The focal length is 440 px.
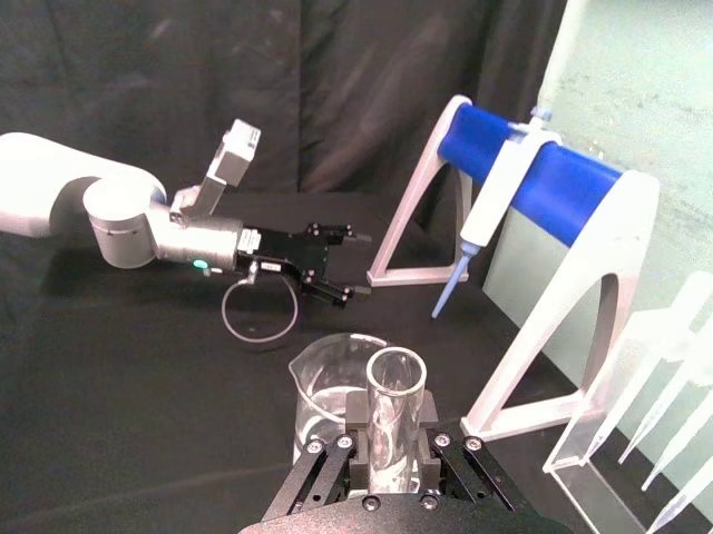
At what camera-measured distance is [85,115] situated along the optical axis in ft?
2.396

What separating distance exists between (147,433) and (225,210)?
1.593 ft

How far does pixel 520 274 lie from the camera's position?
0.995m

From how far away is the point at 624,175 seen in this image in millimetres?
332

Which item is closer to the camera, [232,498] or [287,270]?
[232,498]

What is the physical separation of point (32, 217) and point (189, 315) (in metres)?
0.193

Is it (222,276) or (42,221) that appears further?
(222,276)

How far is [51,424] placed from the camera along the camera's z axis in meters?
0.391

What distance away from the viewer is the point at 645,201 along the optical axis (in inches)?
12.79

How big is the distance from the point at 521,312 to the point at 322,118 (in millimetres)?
618

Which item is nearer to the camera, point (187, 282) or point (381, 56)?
point (187, 282)

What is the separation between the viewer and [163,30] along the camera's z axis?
27.33 inches

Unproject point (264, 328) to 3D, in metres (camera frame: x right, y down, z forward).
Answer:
(-0.111, 0.074, 0.535)

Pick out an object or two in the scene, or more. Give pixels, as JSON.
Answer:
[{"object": "test tube", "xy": [392, 384]}]

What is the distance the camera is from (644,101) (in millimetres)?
700

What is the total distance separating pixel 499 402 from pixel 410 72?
0.655m

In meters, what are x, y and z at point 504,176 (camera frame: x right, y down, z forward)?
(0.139, -0.086, 0.411)

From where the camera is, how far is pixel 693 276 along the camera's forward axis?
0.967 feet
